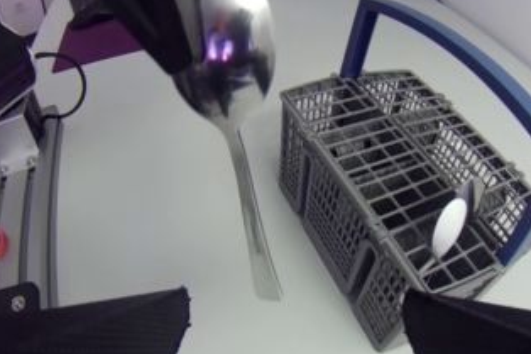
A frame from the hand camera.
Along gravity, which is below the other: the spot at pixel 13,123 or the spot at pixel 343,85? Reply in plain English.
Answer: The one that's lower is the spot at pixel 13,123.
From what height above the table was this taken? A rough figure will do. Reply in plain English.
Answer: The lens's height over the table is 12 inches.
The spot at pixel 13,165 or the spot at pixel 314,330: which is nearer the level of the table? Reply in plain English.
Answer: The one that's lower is the spot at pixel 314,330.
